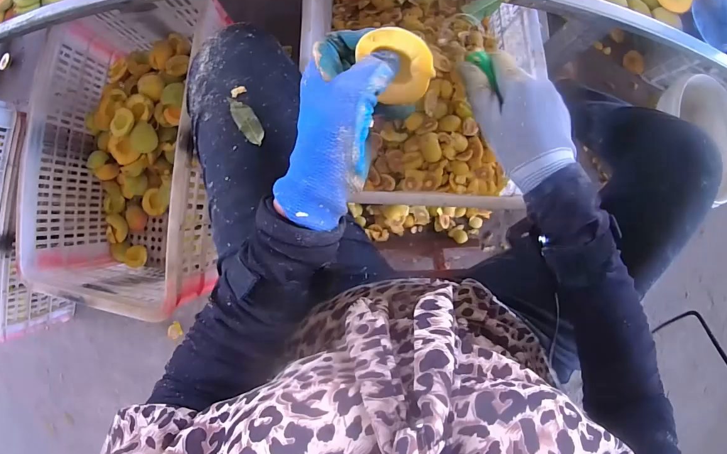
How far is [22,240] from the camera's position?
47.1 cm

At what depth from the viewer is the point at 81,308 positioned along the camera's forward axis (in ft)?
2.54

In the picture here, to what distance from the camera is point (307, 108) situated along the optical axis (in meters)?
0.27

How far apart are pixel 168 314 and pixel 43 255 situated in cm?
33.5

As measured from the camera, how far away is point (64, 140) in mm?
565

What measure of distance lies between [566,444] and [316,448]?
0.13 metres

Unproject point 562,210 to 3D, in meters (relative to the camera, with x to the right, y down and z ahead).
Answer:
(0.145, -0.011, 0.254)

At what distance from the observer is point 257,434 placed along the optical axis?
0.17 meters

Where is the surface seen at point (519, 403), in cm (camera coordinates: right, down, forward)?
(8.7, 9.6, 18.4)

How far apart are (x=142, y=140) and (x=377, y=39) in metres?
0.57

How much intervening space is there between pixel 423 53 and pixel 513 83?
72 mm

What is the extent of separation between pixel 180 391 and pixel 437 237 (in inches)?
24.04

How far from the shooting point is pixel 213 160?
0.37 meters

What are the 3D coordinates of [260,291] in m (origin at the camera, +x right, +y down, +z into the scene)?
(-0.074, 0.047, 0.269)

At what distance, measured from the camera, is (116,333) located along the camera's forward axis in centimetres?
77.0

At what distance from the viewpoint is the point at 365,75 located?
253 mm

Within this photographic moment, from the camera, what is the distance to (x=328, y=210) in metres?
0.27

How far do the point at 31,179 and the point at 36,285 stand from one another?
18.7 cm
